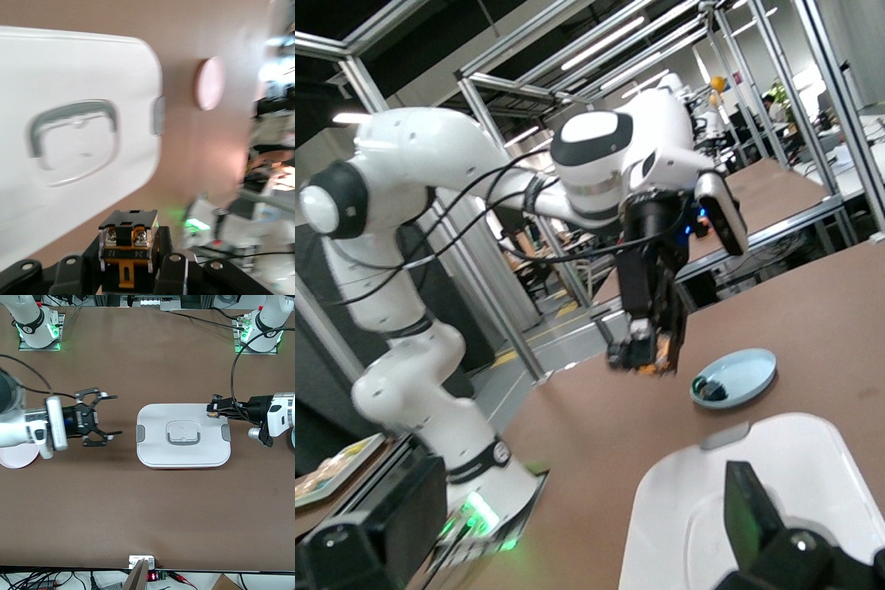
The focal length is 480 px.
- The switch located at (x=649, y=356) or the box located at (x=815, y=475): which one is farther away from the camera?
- the switch
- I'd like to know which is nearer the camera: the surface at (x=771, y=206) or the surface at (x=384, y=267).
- the surface at (x=384, y=267)
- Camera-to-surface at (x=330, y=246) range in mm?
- approx. 718 millimetres
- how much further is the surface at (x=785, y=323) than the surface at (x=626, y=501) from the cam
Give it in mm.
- approx. 286 millimetres
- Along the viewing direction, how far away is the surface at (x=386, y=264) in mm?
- approx. 742 millimetres
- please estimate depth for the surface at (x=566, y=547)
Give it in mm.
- approx. 777 millimetres
